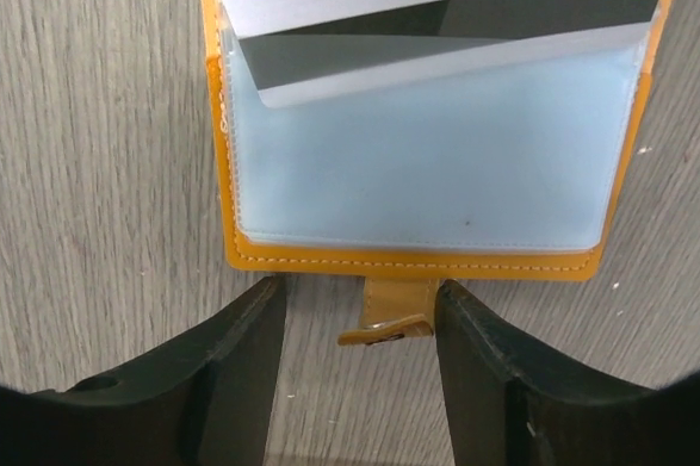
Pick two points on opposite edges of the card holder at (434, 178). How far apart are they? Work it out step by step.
Physical size ≈ 10.2 cm
Opposite edges: (211, 107), (638, 123)
Size in the image = √((638 - 211)² + (123 - 107)²) = 427 px
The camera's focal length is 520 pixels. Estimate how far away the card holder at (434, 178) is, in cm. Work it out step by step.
Depth = focal length × physical size / size in the image = 520 × 10.2 / 427 = 12.4 cm
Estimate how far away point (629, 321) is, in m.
0.166
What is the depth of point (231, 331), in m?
0.100
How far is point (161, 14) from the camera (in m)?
0.112
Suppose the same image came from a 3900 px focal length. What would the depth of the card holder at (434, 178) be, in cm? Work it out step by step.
Depth = focal length × physical size / size in the image = 3900 × 10.2 / 427 = 93.2 cm
